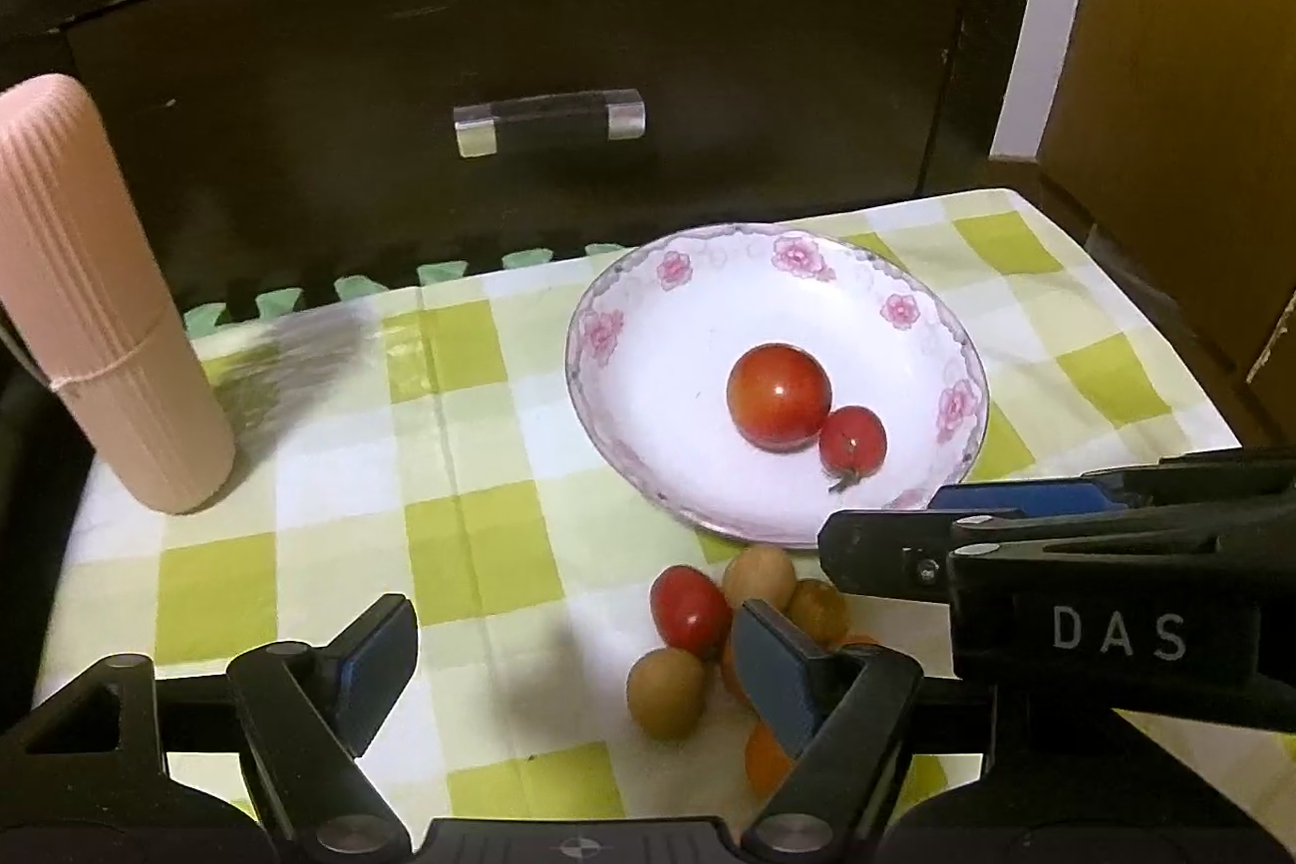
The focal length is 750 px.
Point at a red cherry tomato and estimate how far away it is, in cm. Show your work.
Pixel: (689, 608)
Edges: (674, 648), (704, 573)
Apparent size = √((704 - 674)² + (648 - 573)²) = 81 px
Actual size ≈ 2.8 cm
Depth = focal length × actual size / apparent size = 750 × 2.8 / 81 = 25.9 cm
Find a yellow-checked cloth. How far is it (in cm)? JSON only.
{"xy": [383, 486], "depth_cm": 31.2}
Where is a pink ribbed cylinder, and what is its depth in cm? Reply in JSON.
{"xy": [84, 297], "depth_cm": 20.5}
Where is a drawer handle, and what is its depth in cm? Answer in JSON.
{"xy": [549, 123], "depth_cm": 33.2}
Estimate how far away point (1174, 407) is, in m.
0.32
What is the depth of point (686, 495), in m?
0.29
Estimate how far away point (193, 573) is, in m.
0.28
